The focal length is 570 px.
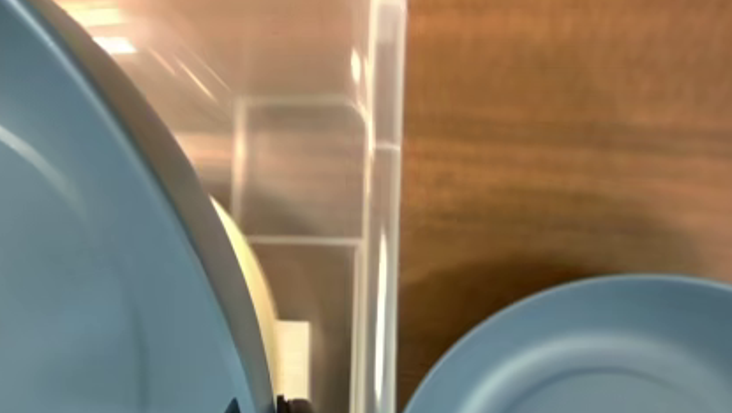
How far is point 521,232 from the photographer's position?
0.29m

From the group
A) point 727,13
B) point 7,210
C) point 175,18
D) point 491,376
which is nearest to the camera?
point 7,210

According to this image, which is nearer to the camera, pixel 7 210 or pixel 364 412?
pixel 7 210

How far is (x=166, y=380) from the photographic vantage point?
0.10 metres

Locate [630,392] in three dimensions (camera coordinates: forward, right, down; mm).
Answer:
(275, 117, 84)

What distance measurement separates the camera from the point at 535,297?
0.24 m

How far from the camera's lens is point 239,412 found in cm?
8.2

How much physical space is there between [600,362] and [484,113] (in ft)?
0.42

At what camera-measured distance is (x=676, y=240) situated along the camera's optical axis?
0.28 meters

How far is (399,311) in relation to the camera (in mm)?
288

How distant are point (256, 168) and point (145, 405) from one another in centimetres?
20.4

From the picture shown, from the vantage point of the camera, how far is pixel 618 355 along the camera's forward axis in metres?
0.27

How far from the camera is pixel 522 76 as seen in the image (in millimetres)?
300

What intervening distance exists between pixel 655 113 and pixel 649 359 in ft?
0.37

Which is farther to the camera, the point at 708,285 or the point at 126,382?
the point at 708,285

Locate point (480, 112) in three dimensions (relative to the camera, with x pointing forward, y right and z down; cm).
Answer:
(29.9, 5.6, -4.7)

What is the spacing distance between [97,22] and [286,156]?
0.14m

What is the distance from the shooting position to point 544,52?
0.30 meters

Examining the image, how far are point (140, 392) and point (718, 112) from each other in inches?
11.29

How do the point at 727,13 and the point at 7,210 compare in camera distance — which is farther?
the point at 727,13

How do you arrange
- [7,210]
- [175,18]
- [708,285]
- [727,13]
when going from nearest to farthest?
[7,210] < [708,285] < [727,13] < [175,18]

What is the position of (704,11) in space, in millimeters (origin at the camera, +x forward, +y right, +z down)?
(297, 159, -93)

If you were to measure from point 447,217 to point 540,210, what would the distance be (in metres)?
0.04
